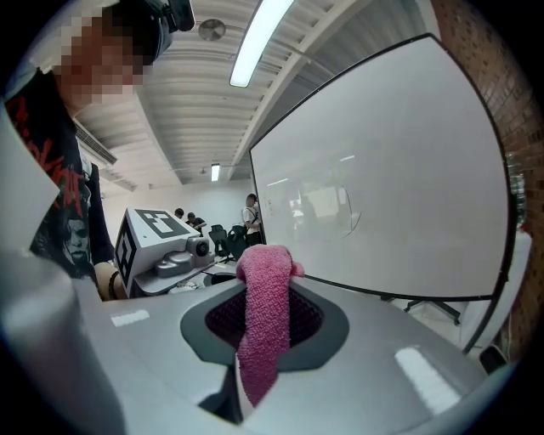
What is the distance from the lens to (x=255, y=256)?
0.301ft

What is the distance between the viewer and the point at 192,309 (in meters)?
0.05

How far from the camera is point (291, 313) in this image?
0.247 feet

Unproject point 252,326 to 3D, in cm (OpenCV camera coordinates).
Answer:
(-1.3, 7.4, 6.8)

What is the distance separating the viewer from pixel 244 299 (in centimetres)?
7.7

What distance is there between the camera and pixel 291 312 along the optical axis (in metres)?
0.07

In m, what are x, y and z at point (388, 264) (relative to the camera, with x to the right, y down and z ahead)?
(0.472, 0.209, 0.397)

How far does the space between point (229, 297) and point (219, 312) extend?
0.033ft

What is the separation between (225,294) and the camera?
2.71 inches

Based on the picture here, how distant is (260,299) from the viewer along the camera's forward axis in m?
0.07

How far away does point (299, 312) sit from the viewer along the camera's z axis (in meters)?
0.07

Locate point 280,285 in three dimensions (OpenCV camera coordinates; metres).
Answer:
(0.005, 0.048, 0.079)

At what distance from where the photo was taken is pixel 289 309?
0.07 metres
